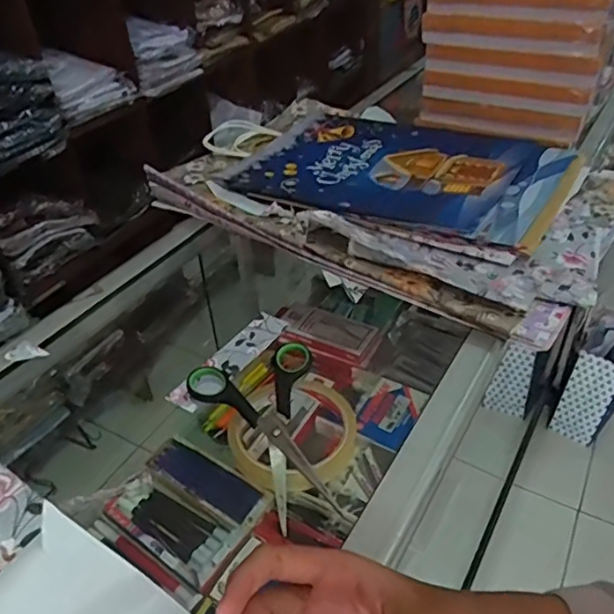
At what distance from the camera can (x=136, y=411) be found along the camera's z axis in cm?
174.6

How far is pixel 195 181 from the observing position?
725 millimetres

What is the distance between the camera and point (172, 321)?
1.748 metres

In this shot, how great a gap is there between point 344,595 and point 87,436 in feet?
5.266

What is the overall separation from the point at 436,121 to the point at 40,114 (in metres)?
0.851

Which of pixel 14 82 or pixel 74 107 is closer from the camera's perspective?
pixel 14 82

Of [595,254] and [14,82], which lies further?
[14,82]

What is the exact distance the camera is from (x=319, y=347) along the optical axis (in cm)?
74.7

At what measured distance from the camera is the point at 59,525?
28.0 centimetres

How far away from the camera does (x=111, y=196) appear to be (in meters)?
1.412

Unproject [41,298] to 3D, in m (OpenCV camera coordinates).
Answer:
(-0.636, -0.021, 1.375)

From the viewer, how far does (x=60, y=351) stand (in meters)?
1.478

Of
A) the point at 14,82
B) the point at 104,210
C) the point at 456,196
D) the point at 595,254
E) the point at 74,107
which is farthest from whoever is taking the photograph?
the point at 104,210

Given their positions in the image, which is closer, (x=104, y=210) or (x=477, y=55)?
(x=477, y=55)

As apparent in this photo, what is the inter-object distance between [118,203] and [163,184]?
32.76 inches

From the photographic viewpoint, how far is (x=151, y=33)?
136.9 cm

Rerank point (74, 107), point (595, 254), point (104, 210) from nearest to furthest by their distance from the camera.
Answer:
point (595, 254), point (74, 107), point (104, 210)

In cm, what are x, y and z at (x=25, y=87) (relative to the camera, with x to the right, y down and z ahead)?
(-55.7, -43.4, 113.7)

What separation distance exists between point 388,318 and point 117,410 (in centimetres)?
119.1

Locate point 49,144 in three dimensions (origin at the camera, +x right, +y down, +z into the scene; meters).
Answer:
(-0.540, -0.340, 1.207)

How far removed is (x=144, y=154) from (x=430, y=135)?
978mm

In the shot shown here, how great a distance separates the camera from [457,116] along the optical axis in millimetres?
764

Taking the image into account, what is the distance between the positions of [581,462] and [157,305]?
1.336m
